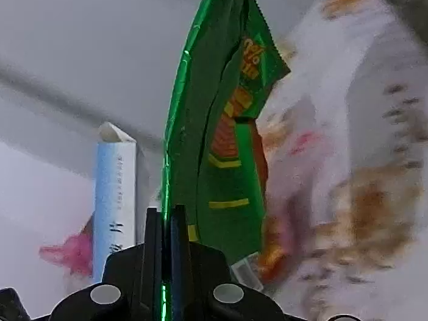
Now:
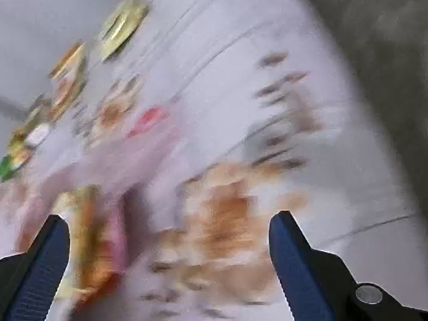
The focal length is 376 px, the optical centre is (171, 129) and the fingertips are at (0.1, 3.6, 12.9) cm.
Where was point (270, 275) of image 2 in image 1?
[396, 246]
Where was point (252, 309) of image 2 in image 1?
[384, 272]
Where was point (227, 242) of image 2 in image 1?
[367, 226]
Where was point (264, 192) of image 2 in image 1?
[392, 187]
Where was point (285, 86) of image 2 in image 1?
[405, 108]
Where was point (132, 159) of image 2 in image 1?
[294, 172]
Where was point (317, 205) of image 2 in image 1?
out of view
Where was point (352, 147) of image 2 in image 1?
out of view
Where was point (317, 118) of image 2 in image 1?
out of view
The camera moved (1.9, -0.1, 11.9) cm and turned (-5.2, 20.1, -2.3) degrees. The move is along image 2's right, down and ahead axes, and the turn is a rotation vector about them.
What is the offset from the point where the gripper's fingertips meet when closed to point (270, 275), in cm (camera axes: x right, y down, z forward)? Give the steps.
Match in image 1: (396, 246)
Lens distortion: too large to triangulate
Depth by eye ≈ 17.3 cm
Right of the camera ≈ 5.0 cm
Down from the camera ≈ 7.3 cm
From the fingertips = (right, down, depth) - fingertips = (5.0, 7.3, 17.3) - (0.1, 3.6, 12.9) = (4.9, 3.7, 4.4) cm
Between the fingers? no
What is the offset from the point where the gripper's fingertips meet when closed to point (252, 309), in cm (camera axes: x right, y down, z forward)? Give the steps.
Match in image 1: (384, 272)
Lens distortion: too large to triangulate
Depth by eye ≈ 17.1 cm
Right of the camera ≈ 4.1 cm
Down from the camera ≈ 9.1 cm
From the fingertips = (right, down, depth) - fingertips = (4.1, 9.1, 17.1) - (0.1, 3.6, 12.9) = (4.0, 5.5, 4.2) cm
Between the fingers? no
